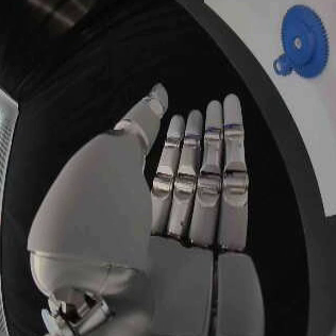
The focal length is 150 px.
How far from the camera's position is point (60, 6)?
596 millimetres

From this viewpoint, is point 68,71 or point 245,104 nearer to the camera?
point 245,104

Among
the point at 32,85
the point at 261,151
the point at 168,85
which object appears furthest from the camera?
the point at 32,85

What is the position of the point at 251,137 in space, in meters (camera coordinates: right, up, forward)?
(0.306, 0.080, 0.483)

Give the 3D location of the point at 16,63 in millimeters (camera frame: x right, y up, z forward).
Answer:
(-1368, 774, 680)

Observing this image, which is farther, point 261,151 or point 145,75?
point 145,75

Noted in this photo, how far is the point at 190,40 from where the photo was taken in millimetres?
716

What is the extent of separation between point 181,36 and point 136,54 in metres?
0.291

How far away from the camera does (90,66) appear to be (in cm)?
81.2

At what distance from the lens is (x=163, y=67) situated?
27.63 inches

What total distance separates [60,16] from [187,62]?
1.054 meters

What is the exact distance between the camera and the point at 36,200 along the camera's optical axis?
653 mm

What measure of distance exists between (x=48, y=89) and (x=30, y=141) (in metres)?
0.407

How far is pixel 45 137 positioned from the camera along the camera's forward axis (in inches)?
29.57

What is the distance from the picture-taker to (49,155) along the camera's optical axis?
70.9 cm

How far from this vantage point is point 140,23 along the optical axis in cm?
82.3

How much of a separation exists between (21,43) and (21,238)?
51.49 inches
